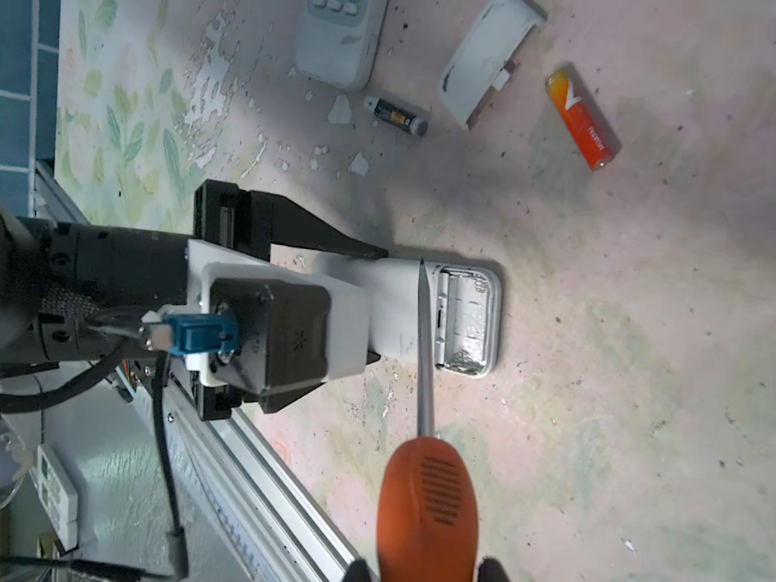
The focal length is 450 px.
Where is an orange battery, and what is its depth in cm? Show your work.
Position in the image: (563, 87)
Edges: (554, 73), (605, 163)
Span in the image = √((605 − 554)² + (163 − 73)²) = 103 px
True span ≈ 4.5 cm
Distance from the camera = focal length × true span / span in the image = 450 × 4.5 / 103 = 19.7 cm
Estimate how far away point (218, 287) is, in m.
0.14
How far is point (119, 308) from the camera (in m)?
0.18
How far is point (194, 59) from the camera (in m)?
0.37
